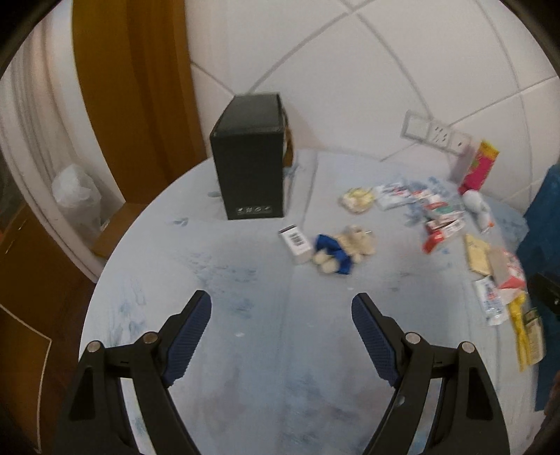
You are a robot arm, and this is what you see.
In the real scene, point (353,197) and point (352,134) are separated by 10.3 inches, point to point.
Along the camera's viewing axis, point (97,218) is 34.3 inches out.
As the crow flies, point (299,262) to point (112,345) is 14.0 inches.
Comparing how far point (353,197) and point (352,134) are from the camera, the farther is point (352,134).
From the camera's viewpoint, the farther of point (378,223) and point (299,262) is point (378,223).
